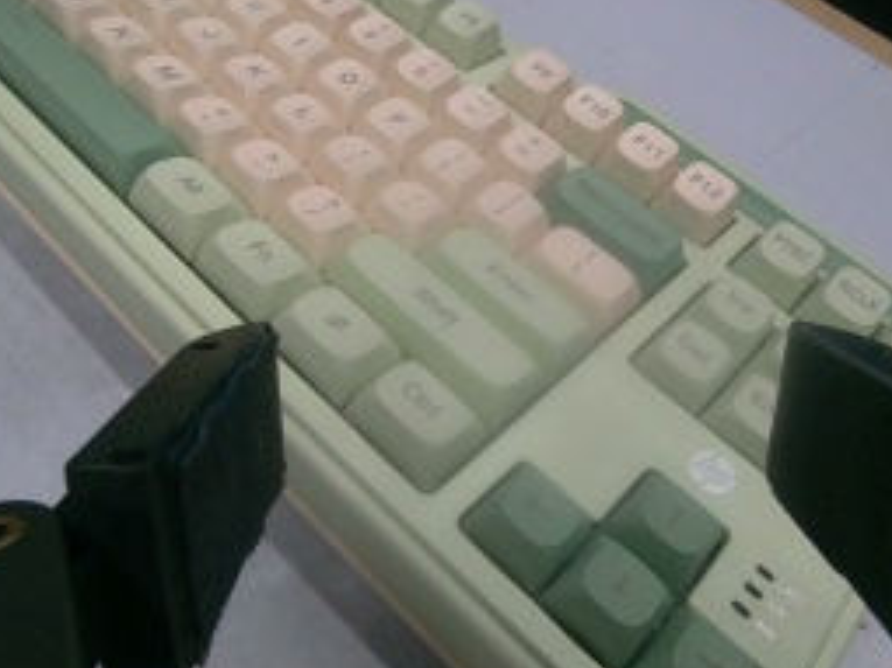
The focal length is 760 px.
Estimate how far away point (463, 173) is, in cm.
18.5
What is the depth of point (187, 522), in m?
0.068
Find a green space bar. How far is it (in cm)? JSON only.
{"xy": [57, 82], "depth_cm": 17.4}
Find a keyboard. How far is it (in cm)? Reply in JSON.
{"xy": [271, 127], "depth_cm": 18.4}
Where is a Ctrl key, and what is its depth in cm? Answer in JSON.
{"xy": [411, 414], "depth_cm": 14.1}
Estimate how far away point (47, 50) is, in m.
0.180
